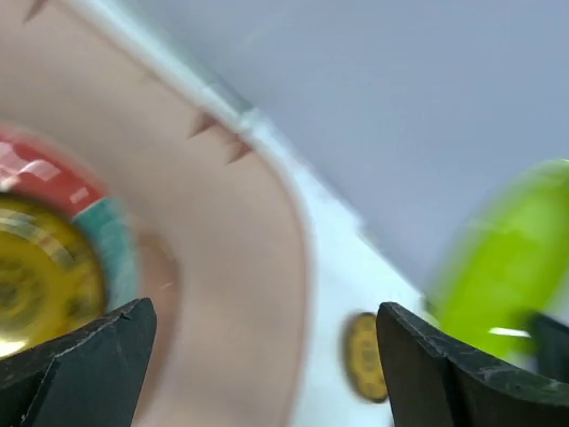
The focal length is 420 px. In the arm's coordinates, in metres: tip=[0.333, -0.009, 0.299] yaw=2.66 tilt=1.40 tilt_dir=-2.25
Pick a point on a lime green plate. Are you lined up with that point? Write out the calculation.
Lime green plate: pixel (516, 264)
Spot straight below the gripper: (2, 382)
Error right in the image ≈ 0.180 m
Error up in the image ≈ 0.064 m
Image right, in the arm's axes = (cos(yaw), sin(yaw)) = (cos(2.66), sin(2.66)) = (-0.886, 0.463)
Image up, in the arm's axes = (-sin(yaw), cos(yaw)) = (-0.463, -0.886)
Move = error right × image right + error up × image up = 0.180 × (-0.886, 0.463) + 0.064 × (-0.463, -0.886) = (-0.189, 0.027) m
Target = tip + move = (0.333, -0.009) + (-0.189, 0.027) = (0.144, 0.018) m
Distance to move = √((-0.189)² + 0.027²) = 0.191 m
Lined up (within 0.02 m)? 0.191 ≥ 0.02, so no
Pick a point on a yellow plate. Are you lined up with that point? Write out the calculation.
Yellow plate: pixel (23, 280)
Spot straight below the gripper: (2, 382)
Error right in the image ≈ -0.015 m (measured in the arm's xy plane; from this camera angle, the point appears right of the landing spot)
Error up in the image ≈ 0.069 m
Image right, in the arm's axes = (cos(yaw), sin(yaw)) = (cos(2.66), sin(2.66)) = (-0.886, 0.463)
Image up, in the arm's axes = (-sin(yaw), cos(yaw)) = (-0.463, -0.886)
Move = error right × image right + error up × image up = -0.015 × (-0.886, 0.463) + 0.069 × (-0.463, -0.886) = (-0.019, -0.068) m
Target = tip + move = (0.333, -0.009) + (-0.019, -0.068) = (0.314, -0.077) m
Distance to move = √((-0.019)² + (-0.068)²) = 0.071 m
Lined up (within 0.02 m)? 0.071 ≥ 0.02, so no
